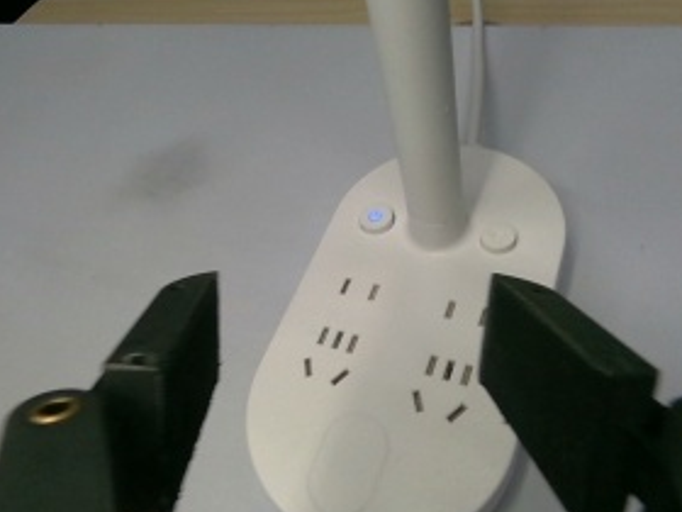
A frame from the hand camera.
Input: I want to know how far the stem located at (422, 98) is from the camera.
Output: About 16.4cm from the camera.
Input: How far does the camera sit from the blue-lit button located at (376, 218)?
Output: About 23.6cm from the camera.
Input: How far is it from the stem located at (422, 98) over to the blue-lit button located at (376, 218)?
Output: About 7.8cm apart.
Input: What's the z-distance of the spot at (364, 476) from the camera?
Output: It's 17.5cm away.
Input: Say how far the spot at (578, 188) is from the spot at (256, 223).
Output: Just about 16.3cm.
